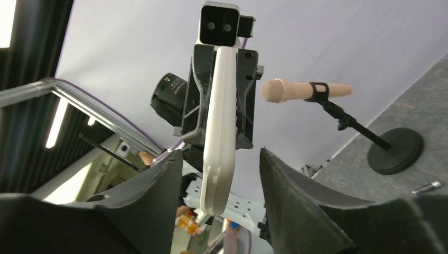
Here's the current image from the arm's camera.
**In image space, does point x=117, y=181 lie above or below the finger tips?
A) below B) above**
A

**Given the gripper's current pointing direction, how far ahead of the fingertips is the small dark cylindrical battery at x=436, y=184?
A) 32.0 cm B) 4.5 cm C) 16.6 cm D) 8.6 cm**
D

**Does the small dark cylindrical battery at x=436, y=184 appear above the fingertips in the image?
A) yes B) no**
B

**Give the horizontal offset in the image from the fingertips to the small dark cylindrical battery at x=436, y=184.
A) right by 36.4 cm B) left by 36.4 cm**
A

